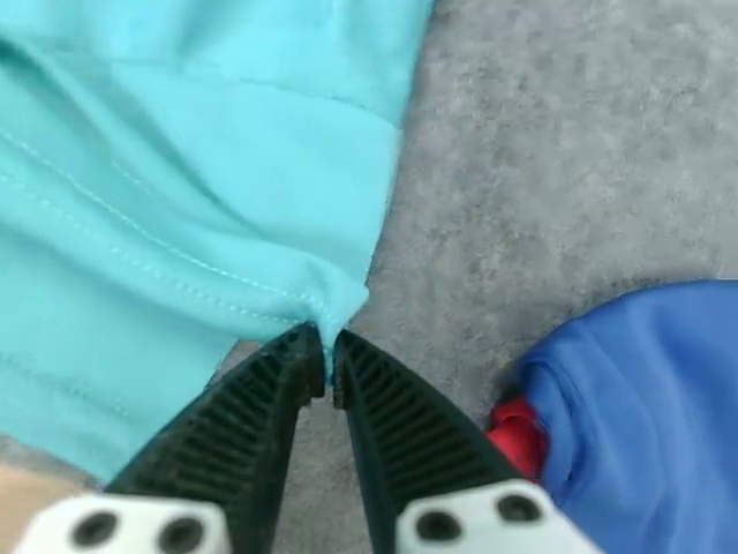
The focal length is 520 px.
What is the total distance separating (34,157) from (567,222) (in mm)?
180

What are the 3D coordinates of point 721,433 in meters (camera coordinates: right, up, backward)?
(0.155, -0.071, -0.227)

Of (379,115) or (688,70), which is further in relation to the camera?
(688,70)

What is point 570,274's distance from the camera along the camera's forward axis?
0.691 feet

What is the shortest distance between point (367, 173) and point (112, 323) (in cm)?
8.4

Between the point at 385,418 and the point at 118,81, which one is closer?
the point at 385,418

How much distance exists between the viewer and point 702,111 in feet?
0.732

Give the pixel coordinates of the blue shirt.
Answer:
[647, 391]

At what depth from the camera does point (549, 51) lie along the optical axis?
190 mm

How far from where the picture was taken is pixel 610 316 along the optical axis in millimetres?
202

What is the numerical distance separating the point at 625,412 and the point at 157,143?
0.570ft

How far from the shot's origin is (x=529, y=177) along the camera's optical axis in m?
0.196

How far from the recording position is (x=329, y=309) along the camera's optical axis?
0.149 m

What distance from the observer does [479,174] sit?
0.188 metres

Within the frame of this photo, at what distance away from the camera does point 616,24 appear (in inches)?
7.86

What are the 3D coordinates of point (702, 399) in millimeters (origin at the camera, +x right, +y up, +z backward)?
(143, -55, -220)

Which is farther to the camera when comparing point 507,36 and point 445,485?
point 507,36

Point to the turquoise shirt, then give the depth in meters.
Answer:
[173, 173], 0.144 meters

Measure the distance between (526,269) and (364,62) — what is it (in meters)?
0.099
